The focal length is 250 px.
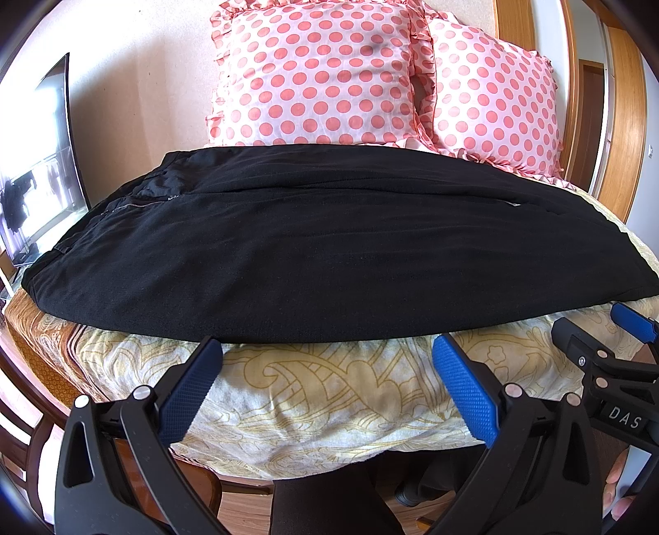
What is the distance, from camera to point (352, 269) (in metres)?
0.15

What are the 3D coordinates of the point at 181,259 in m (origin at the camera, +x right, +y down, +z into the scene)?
(-0.102, -0.006, 0.154)

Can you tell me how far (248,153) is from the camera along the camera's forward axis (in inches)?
16.51

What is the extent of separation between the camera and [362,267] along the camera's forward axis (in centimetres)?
15.4

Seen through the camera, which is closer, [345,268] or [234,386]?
[234,386]

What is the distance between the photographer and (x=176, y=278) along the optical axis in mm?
138

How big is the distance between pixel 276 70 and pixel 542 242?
0.54 m

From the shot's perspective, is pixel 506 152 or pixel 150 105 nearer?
pixel 506 152

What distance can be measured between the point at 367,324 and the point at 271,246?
9.0 cm

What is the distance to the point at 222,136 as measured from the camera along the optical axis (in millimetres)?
493

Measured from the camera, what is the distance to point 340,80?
40.8 cm

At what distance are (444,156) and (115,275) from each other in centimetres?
49.9

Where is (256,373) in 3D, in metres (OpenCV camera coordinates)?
(-0.033, 0.049, 0.107)

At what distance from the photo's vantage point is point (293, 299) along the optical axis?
131 millimetres

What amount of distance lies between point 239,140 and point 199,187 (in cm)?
26.4

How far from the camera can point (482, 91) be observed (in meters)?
0.37

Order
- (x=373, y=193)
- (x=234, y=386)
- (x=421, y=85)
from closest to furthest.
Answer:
(x=234, y=386)
(x=373, y=193)
(x=421, y=85)
